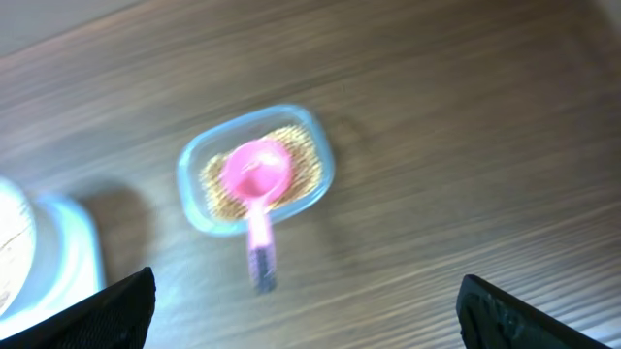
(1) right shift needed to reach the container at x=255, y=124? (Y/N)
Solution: N
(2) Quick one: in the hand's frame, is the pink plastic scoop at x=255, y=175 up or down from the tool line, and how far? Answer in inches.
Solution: down by 3.2 in
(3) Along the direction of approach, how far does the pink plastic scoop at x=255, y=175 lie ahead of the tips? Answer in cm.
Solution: 25.5 cm
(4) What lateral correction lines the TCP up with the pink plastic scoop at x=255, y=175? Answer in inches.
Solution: left by 2.4 in
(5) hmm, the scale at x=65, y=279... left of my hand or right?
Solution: left
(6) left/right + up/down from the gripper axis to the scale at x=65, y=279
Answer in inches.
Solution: left by 11.4 in, then down by 7.8 in
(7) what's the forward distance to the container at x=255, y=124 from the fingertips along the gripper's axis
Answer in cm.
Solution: 27.5 cm
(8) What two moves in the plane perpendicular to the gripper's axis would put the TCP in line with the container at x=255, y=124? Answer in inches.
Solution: left by 2.4 in, then down by 1.0 in
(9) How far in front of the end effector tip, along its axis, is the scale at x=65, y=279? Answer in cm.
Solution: 21.2 cm
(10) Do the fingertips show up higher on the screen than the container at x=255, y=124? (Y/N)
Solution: N
